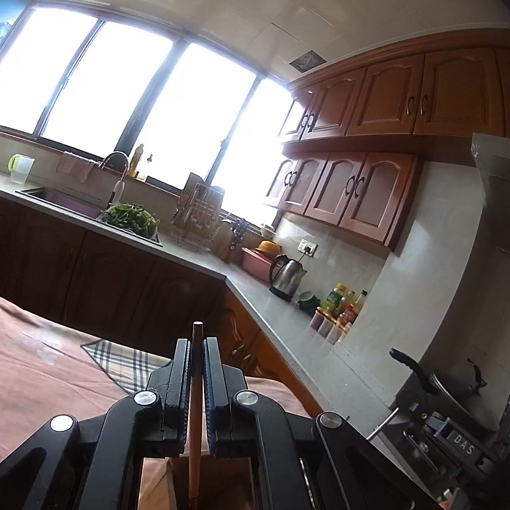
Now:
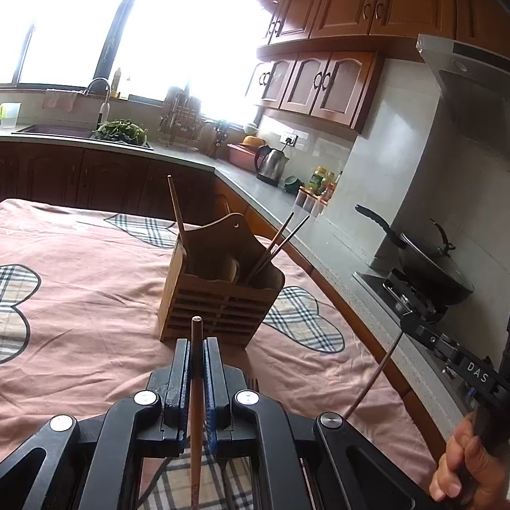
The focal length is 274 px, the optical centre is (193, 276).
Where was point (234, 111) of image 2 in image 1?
[254, 212]
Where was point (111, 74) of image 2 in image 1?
[133, 150]
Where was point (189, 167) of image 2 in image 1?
[197, 271]
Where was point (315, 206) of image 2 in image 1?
[332, 331]
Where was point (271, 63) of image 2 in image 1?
[299, 161]
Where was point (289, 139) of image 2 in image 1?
[307, 248]
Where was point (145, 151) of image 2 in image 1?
[152, 247]
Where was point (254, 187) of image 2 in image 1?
[265, 301]
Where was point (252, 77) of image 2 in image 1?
[277, 176]
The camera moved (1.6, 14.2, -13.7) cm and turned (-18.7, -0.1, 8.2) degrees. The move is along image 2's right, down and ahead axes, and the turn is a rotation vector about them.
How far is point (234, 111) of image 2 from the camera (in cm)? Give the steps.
Same point in image 1: (254, 212)
Lens distortion: too large to triangulate
Depth by eye ≈ 192.7 cm
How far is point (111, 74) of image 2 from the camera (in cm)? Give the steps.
Same point in image 1: (133, 150)
Lens distortion: too large to triangulate
Depth by eye ≈ 149.8 cm
